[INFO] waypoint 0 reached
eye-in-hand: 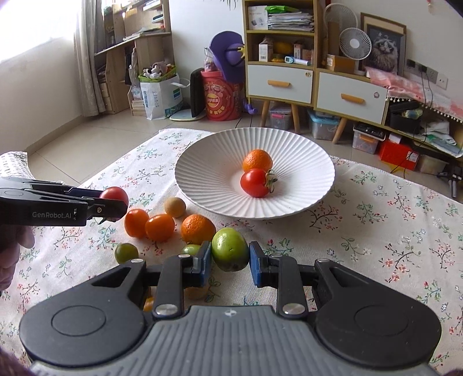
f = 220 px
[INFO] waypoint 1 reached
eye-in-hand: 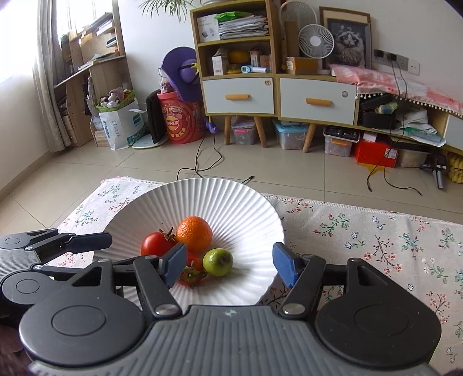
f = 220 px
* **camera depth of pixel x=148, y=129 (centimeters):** 151.4
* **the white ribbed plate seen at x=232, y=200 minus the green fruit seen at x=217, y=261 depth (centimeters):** 7.8
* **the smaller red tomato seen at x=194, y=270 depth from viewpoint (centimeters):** 18.5
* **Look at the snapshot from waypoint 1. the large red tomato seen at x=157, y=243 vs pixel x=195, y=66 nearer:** large red tomato seen at x=157, y=243
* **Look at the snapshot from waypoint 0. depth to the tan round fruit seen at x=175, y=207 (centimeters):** 24.9
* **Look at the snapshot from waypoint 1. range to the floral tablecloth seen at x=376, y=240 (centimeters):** 21.7
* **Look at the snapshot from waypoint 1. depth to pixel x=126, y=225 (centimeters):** 24.4
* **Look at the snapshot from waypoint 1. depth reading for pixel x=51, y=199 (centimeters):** 103.2
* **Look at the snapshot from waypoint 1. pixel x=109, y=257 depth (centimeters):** 20.7
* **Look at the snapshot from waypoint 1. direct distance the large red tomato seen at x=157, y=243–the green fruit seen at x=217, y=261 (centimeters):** 6.7
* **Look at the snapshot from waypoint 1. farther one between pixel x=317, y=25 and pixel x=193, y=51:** pixel x=193, y=51
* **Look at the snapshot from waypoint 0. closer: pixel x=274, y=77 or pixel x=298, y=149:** pixel x=298, y=149
